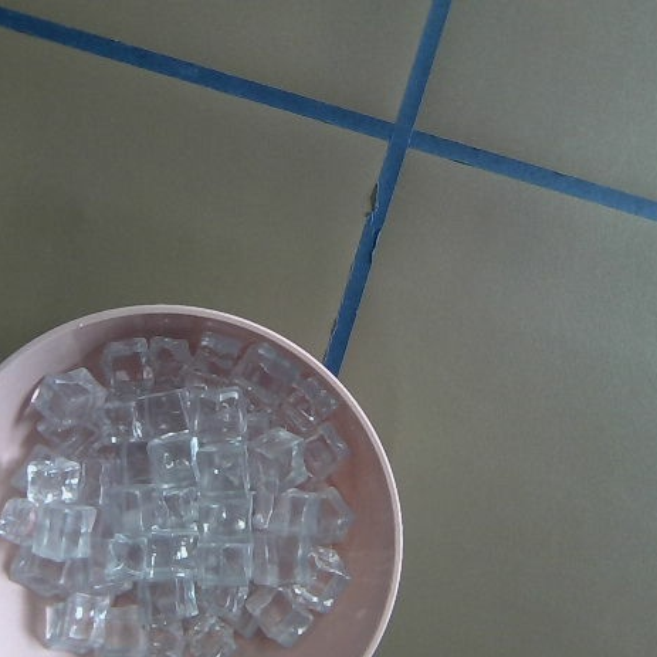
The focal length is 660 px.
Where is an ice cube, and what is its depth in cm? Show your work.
Position in the image: (284, 620)
Edges: (256, 591), (300, 635)
Apparent size = √((300 - 256)² + (635 - 591)²) = 62 px
Real size ≈ 3.2 cm
Distance = focal length · real size / apparent size = 660 · 3.2 / 62 = 34.1 cm
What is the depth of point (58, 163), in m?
0.363
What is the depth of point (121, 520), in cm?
31.7
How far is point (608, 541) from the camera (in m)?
0.379
